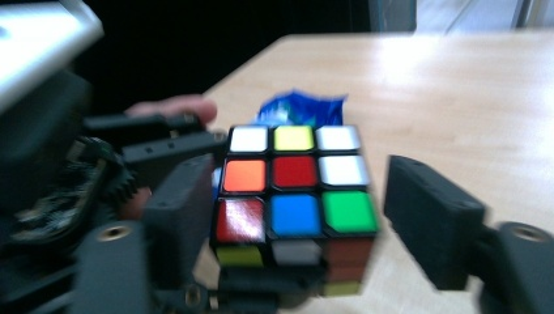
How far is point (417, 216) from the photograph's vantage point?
0.252 ft

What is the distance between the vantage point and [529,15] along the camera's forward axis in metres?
1.276

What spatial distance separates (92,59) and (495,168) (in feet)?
3.383

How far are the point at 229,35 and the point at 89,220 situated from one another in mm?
1288

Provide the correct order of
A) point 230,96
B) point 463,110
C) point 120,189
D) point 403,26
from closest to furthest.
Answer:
point 120,189 → point 463,110 → point 230,96 → point 403,26

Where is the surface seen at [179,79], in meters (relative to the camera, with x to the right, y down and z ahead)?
(-0.376, -0.302, 1.104)

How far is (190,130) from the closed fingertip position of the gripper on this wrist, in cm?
6.8

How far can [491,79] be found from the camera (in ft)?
1.081

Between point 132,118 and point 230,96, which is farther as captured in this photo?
point 230,96

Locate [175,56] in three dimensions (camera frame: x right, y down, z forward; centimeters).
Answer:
(-38.2, -38.0, 107.8)

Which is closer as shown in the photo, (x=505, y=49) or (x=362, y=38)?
(x=505, y=49)

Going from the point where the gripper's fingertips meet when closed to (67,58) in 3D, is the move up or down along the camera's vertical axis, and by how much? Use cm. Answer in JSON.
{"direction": "up", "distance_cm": 3.6}

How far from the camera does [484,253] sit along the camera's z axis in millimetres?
61

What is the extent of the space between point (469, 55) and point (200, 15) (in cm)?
103.1

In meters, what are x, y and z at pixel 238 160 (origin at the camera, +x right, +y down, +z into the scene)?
(-0.013, 0.001, 0.102)

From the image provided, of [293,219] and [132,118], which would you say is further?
[132,118]

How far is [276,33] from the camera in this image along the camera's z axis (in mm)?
1479

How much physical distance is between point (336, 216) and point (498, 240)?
4.8 cm

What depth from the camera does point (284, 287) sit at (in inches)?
3.85

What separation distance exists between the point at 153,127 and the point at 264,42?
4.616ft

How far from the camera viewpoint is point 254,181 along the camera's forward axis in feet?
0.366

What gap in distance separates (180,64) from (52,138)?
3.675 feet

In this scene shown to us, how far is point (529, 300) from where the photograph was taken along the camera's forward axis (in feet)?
0.151

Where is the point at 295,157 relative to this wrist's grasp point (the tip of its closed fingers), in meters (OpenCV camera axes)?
(-0.001, -0.006, 0.007)

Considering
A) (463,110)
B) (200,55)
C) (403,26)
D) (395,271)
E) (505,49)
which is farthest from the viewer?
(403,26)

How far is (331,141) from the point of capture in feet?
0.408

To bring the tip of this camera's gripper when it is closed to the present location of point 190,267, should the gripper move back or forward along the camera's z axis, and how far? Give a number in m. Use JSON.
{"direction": "back", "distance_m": 0.035}
